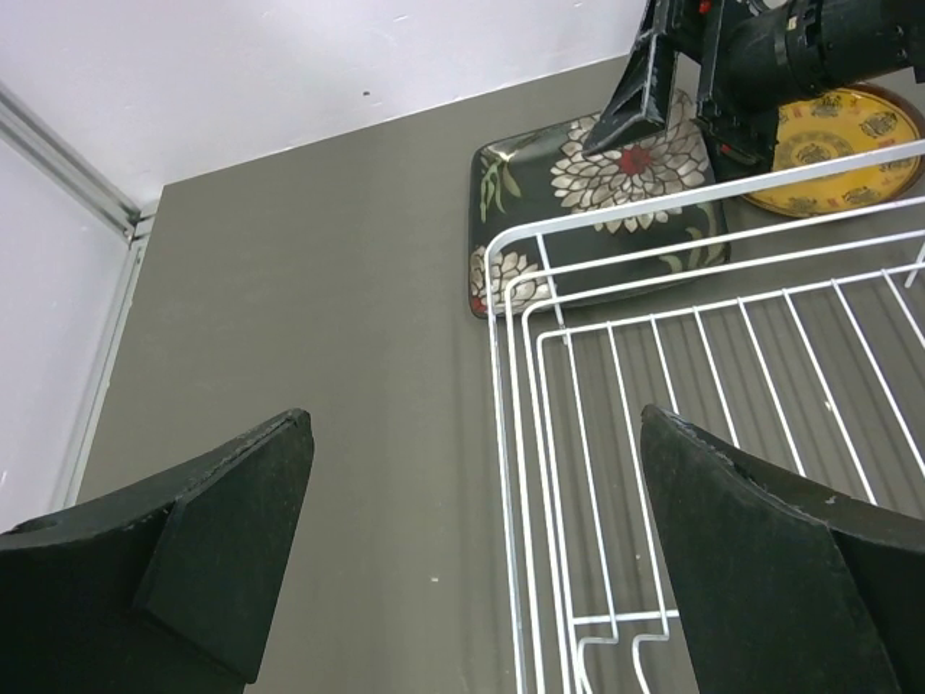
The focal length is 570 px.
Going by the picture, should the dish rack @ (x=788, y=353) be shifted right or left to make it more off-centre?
right
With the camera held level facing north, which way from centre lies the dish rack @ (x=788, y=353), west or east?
east
